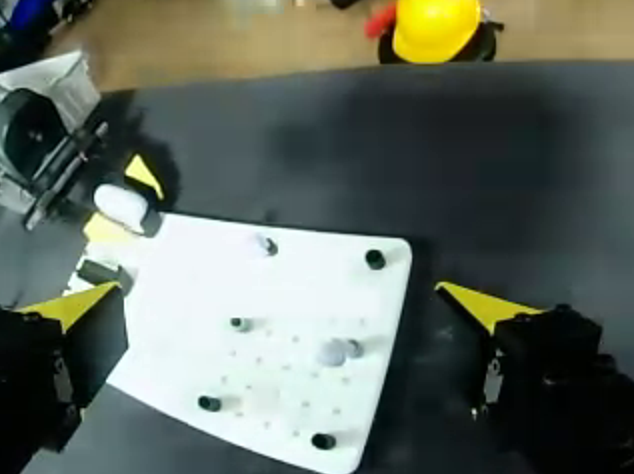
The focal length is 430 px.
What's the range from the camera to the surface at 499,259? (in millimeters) 261
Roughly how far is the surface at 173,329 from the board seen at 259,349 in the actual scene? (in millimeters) 75
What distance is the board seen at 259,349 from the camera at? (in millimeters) 279
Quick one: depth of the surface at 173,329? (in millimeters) 307
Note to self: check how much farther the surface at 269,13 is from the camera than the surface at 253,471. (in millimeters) 1706
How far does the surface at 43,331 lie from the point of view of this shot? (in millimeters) 72
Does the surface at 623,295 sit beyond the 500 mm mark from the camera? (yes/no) No
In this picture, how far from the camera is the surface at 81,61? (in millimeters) 490
